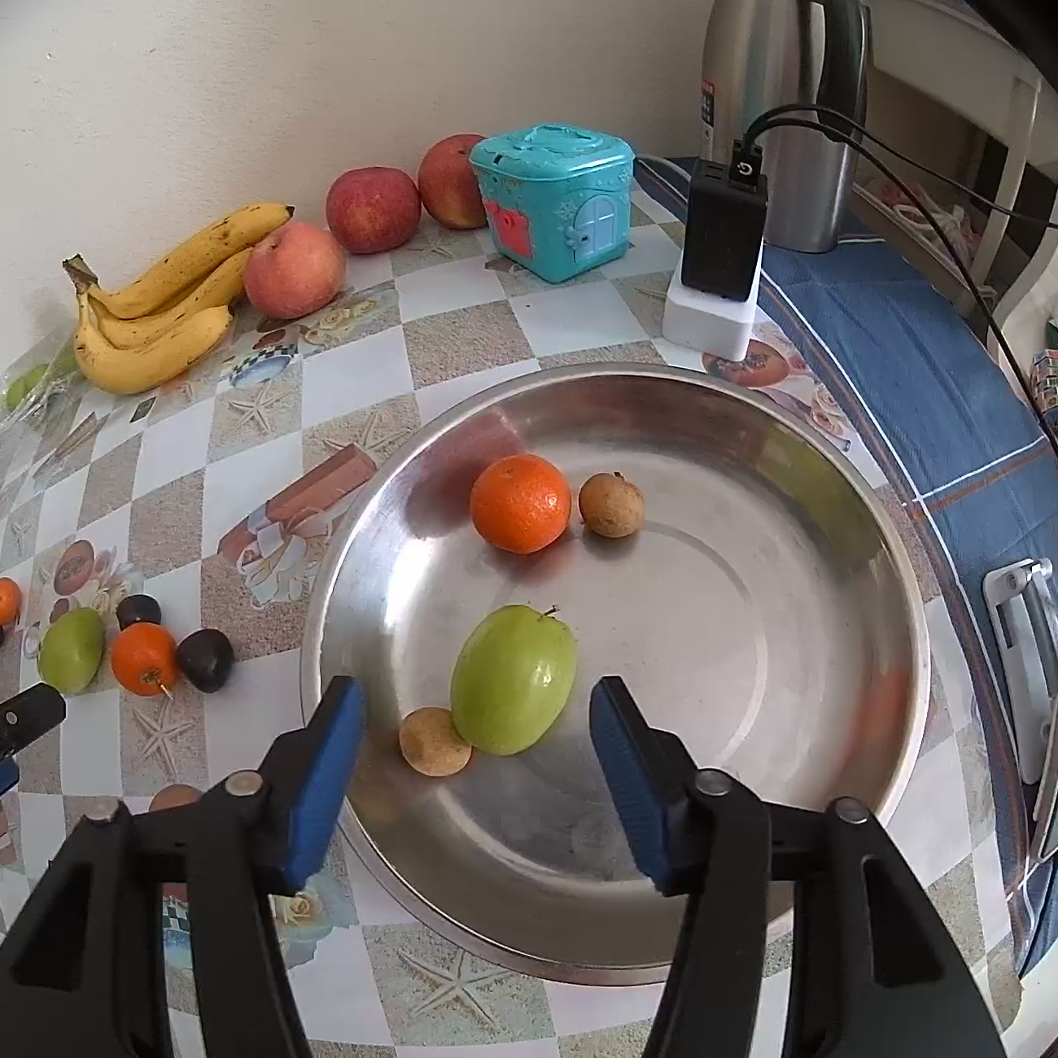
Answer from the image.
how wide the orange fruit at 522,494 is in centimeters? Format: JSON
Answer:
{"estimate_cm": 3.8}
What's the depth to the steel bowl at 762,626 in centimeters? Format: JSON
Answer:
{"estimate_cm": 17.5}
Give your best guess for how wide the green apple at 513,674 is. Answer in centimeters. Format: JSON
Answer:
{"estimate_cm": 3.8}
Quick one: depth of the orange fruit at 522,494 in centimeters? Format: JSON
Answer:
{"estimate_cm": 18.3}
